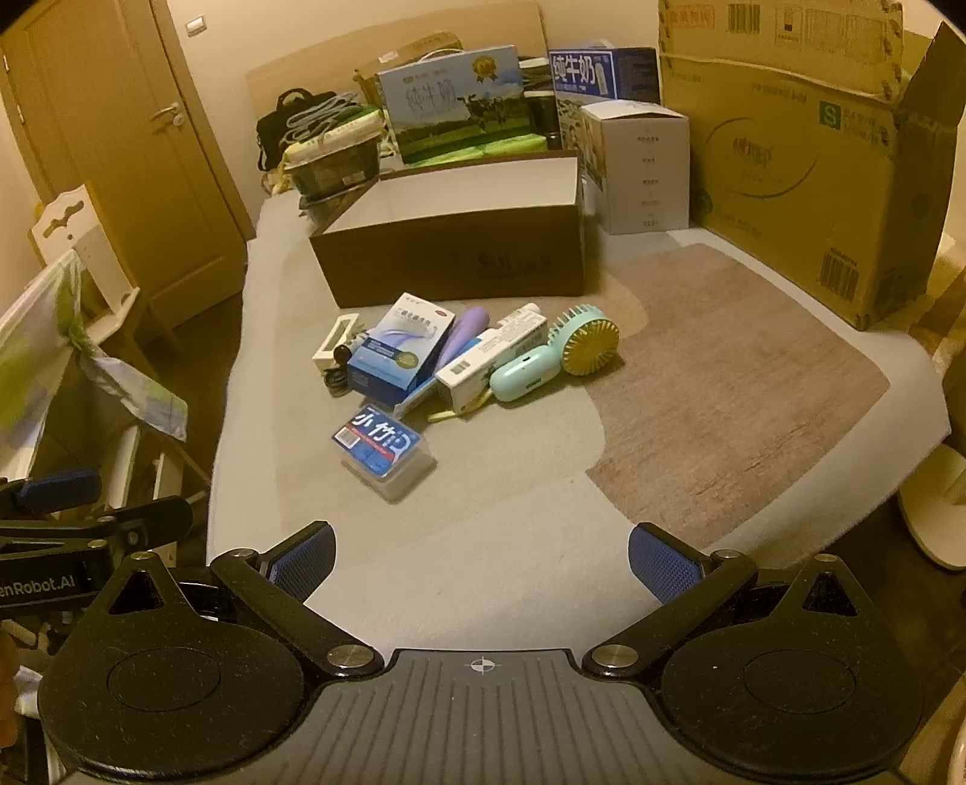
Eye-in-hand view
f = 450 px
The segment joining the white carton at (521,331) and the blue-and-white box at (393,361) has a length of 13 centimeters.
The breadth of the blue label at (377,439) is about 5 centimeters.
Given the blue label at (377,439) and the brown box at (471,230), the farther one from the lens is the brown box.
